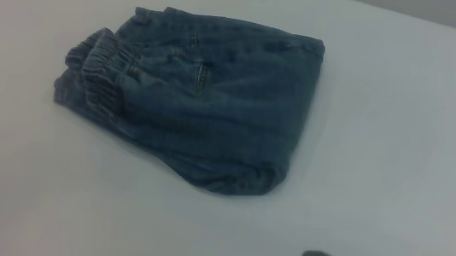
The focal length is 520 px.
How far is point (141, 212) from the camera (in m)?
0.526
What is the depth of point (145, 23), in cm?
67.6
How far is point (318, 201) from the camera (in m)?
0.545
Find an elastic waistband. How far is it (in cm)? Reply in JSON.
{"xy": [101, 57], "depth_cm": 61.4}
